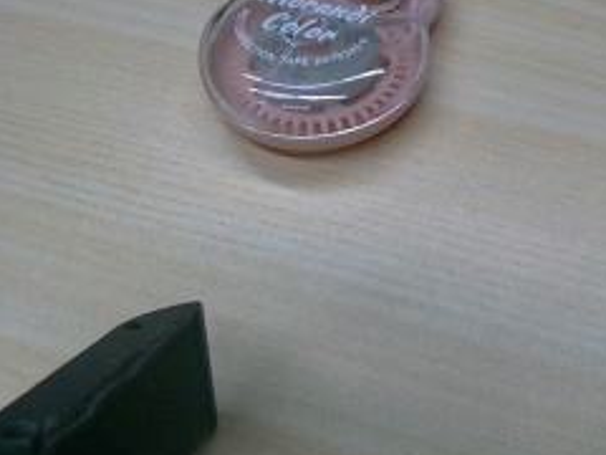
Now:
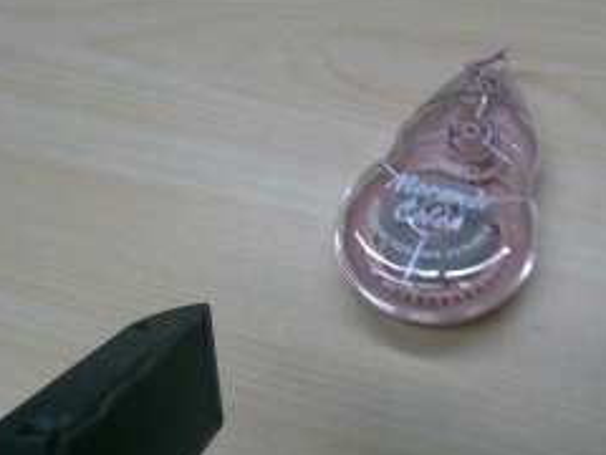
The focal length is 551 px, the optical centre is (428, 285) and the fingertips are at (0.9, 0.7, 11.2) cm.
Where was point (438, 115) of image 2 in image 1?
out of view
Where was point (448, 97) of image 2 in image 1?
out of view
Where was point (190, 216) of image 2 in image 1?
[49, 43]
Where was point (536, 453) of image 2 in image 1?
[402, 284]
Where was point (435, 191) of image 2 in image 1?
[312, 5]
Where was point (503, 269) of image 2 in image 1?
[387, 97]
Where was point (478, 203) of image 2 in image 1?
[358, 17]
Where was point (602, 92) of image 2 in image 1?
out of view
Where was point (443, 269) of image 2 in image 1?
[311, 82]
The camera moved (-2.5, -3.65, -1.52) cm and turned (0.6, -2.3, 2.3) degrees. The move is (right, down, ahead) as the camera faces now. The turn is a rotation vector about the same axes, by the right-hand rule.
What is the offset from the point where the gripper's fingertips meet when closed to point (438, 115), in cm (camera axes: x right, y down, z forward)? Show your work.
Match in image 1: out of view, so can't triangulate
Depth ≈ 15.9 cm
Right of the camera = (x − centre x) × depth / focal length = (438 − 428) × 15.9 / 551 = 0.3 cm
Down from the camera = (y − centre y) × depth / focal length = (115 − 285) × 15.9 / 551 = -4.9 cm
From the fingertips = (right, down, depth) − fingertips = (0.3, -4.9, 15.9) − (0.9, 0.7, 11.2) = (-0.6, -5.6, 4.7) cm
Between the fingers? no
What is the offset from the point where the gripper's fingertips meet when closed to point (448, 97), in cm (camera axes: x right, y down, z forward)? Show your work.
Match in image 1: out of view, so can't triangulate
Depth ≈ 16.5 cm
Right of the camera = (x − centre x) × depth / focal length = (448 − 428) × 16.5 / 551 = 0.6 cm
Down from the camera = (y − centre y) × depth / focal length = (97 − 285) × 16.5 / 551 = -5.6 cm
From the fingertips = (right, down, depth) − fingertips = (0.6, -5.6, 16.5) − (0.9, 0.7, 11.2) = (-0.3, -6.3, 5.3) cm
Between the fingers? no
